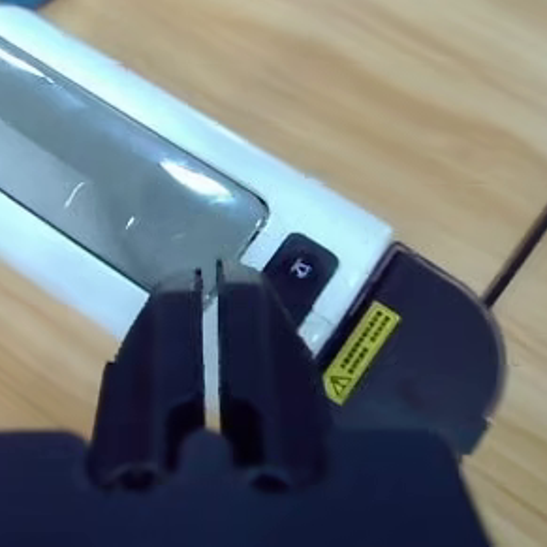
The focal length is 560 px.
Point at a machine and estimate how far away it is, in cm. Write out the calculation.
Location: (78, 196)
Endpoints: (123, 333), (240, 136)
Span in the image = sqrt((240 - 123)^2 + (333 - 136)^2) = 229 px
Real span: about 8.8 cm
Distance = focal length * real span / span in the image = 560 * 8.8 / 229 = 21.5 cm
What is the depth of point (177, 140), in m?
0.209
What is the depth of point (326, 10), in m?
0.432
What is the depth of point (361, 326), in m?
0.237
